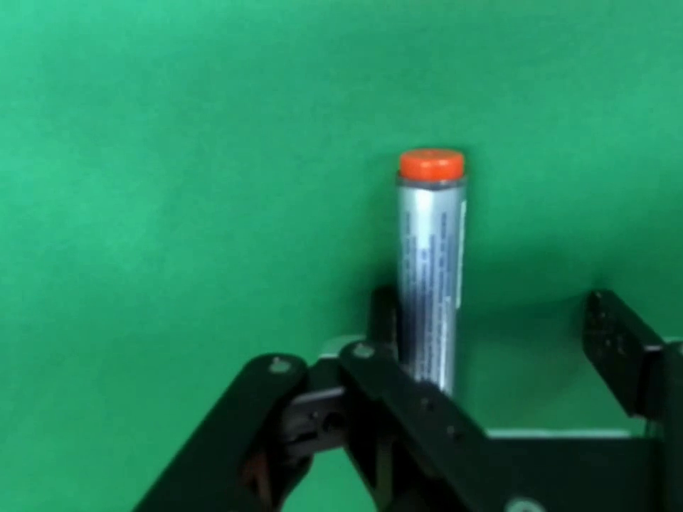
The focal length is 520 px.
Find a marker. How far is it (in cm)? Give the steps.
Pixel: (430, 176)
Edge pixels: (398, 272), (460, 271)
Span in pixels = sqrt((460 - 398)^2 + (272 - 271)^2) = 62 px
Actual span ≈ 1.7 cm
Distance from the camera = focal length * actual span / span in pixels = 520 * 1.7 / 62 = 14.3 cm
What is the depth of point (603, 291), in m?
0.159
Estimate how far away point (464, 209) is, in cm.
14.0
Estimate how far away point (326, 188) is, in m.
0.149
